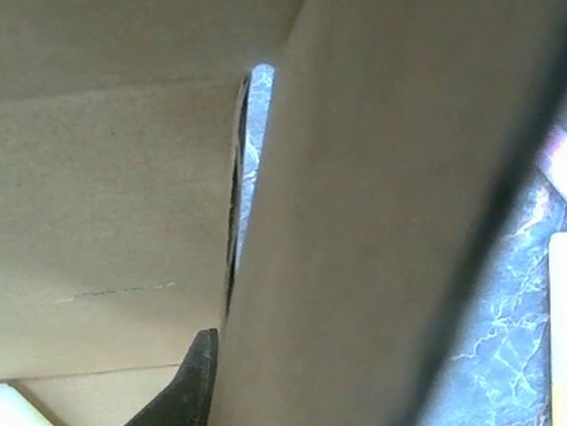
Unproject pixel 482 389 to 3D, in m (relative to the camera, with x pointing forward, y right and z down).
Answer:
(0.300, 0.101, 0.090)

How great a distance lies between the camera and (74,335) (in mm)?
225

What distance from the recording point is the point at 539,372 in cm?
30.6

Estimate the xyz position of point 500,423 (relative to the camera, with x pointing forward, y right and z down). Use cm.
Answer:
(29.5, 10.9, 10.6)

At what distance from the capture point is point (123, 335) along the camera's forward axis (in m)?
0.234

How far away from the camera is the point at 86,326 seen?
0.216 meters

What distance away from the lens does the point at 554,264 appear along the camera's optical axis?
0.317m

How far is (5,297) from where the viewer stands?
182 millimetres

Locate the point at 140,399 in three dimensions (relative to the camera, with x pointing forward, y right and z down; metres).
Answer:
(0.278, -0.071, 0.092)

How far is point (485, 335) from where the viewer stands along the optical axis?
1.012 feet

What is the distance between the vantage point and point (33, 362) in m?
0.249

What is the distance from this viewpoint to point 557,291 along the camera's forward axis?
1.023 feet
